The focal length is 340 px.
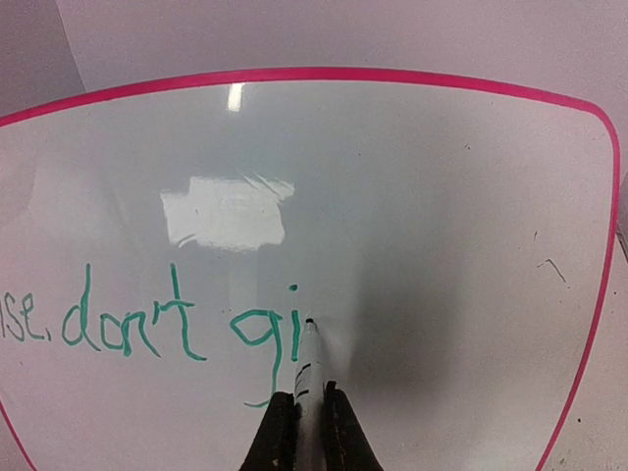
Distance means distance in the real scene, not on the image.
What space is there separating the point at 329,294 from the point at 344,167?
52 millimetres

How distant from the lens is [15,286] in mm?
147

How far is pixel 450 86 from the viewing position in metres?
0.12

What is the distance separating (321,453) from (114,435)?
17.0 centimetres

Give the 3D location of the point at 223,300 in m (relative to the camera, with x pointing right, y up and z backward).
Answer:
(-0.036, -0.027, -0.141)

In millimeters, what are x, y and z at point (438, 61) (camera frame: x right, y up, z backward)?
(57, 77, -126)

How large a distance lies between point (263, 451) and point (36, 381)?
200mm

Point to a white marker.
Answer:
[309, 377]

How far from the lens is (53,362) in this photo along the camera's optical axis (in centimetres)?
15.6

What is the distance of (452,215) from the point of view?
13.0 centimetres

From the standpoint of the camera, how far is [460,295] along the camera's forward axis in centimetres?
13.6

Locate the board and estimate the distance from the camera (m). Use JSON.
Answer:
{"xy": [442, 196], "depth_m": 0.129}

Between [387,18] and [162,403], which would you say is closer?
[387,18]

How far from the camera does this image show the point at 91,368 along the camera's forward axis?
15.4 cm

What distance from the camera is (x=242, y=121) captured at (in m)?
0.13

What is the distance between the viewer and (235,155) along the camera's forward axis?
0.13 metres

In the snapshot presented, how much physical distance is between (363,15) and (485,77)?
0.198 feet

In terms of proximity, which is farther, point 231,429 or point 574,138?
point 231,429
